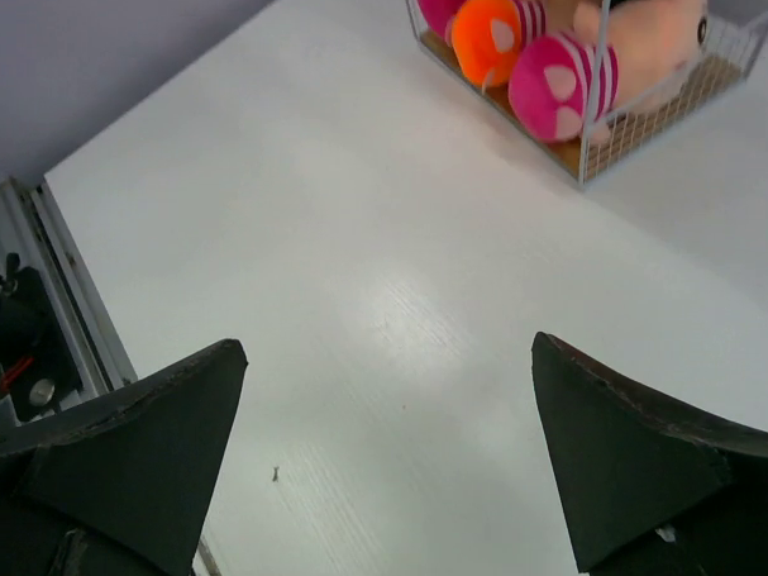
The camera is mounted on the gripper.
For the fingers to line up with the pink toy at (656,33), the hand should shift 20.5 cm right.
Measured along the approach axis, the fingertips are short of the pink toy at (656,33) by 31.8 cm.
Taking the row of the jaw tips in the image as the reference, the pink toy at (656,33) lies above it.
